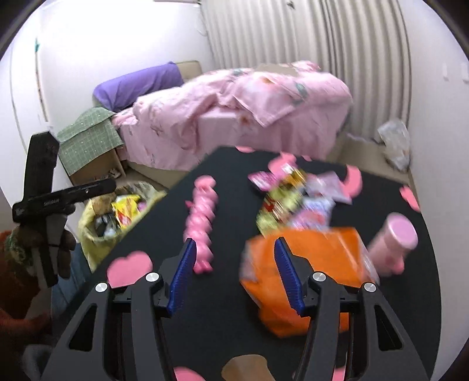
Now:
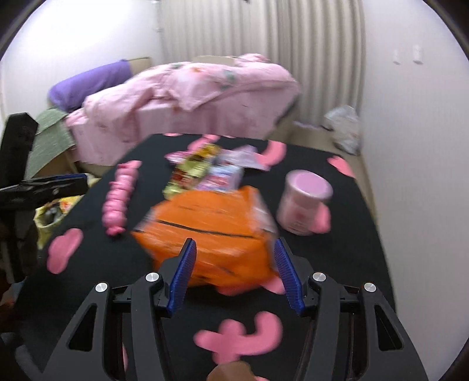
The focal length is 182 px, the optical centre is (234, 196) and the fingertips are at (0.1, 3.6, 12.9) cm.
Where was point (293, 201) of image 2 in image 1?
[388, 248]
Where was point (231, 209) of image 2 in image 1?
[338, 255]
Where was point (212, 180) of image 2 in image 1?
[308, 214]
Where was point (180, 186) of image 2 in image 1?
[274, 219]
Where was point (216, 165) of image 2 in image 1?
[307, 196]
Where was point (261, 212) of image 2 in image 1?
[368, 262]
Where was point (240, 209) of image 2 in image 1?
[346, 255]
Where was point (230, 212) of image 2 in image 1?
[337, 259]
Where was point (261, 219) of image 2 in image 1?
[369, 269]
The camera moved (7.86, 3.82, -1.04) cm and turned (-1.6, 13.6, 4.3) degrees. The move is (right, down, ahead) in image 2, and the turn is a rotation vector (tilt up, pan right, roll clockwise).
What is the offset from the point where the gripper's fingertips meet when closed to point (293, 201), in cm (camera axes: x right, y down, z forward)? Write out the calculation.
In image 1: (388, 248)
Lens distortion: too large to triangulate
Depth: about 20.2 cm
Right of the camera: about 6.8 cm
Down from the camera: about 0.6 cm
From the fingertips = (right, down, depth) - fingertips = (6.8, 0.6, 20.2) - (0.1, 3.6, 12.9) = (6.7, -3.0, 7.3) cm
If I closed now, would that point be between the fingertips? no
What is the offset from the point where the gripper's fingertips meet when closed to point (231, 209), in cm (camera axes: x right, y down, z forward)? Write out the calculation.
In image 1: (338, 255)
Lens distortion: too large to triangulate
Depth: about 20.3 cm
Right of the camera = (x - centre x) * depth / focal length = (231 - 234) * 20.3 / 182 = -0.3 cm
Down from the camera = (y - centre y) * depth / focal length = (209 - 196) * 20.3 / 182 = 1.5 cm
From the fingertips = (right, down, depth) - fingertips = (-0.3, 1.5, 20.3) - (0.1, 3.6, 12.9) = (-0.4, -2.1, 7.4) cm
If I closed now, would that point be between the fingertips? no
